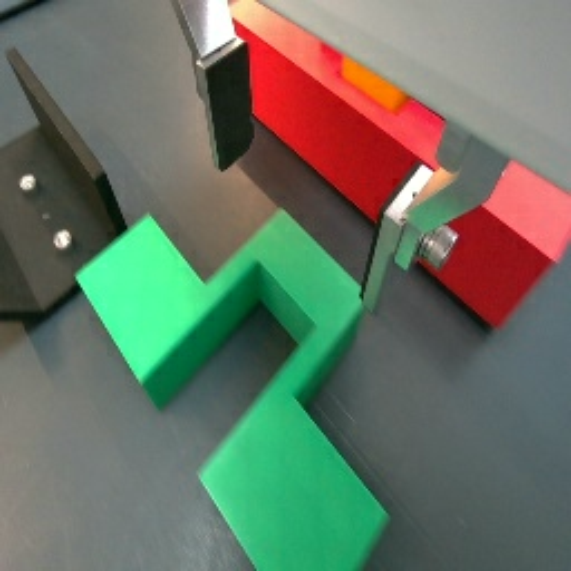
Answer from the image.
### Depth-wise, pixel column 108, row 449 or pixel column 170, row 235: which comes first?
pixel column 108, row 449

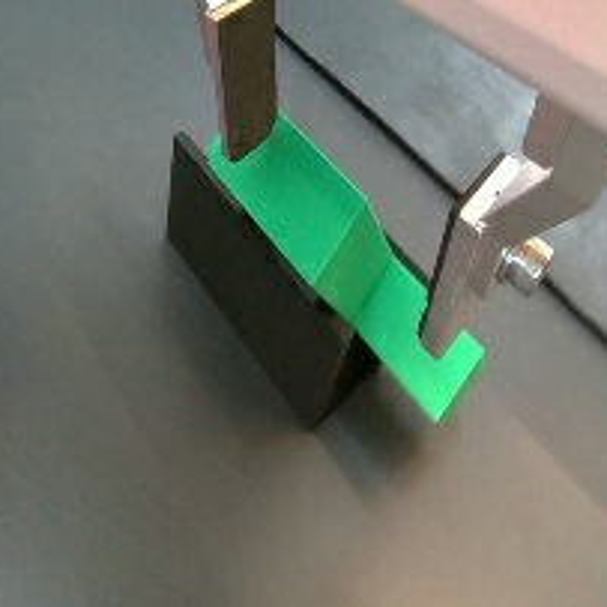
### Depth-wise, pixel column 324, row 210 or pixel column 297, row 417: which comes first?
pixel column 324, row 210

